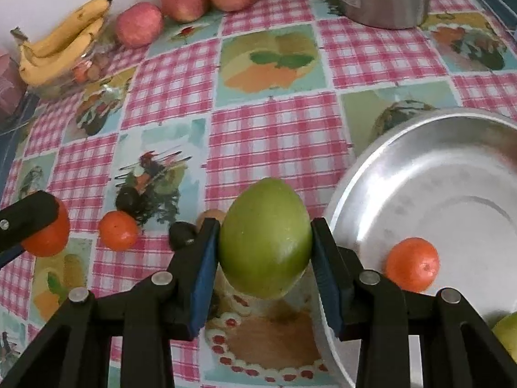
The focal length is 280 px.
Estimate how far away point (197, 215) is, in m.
0.225
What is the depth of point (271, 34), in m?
0.314
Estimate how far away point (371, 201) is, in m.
0.185
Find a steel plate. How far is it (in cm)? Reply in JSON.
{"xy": [467, 181], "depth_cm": 17.6}
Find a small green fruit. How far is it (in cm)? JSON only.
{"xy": [264, 249], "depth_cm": 10.1}
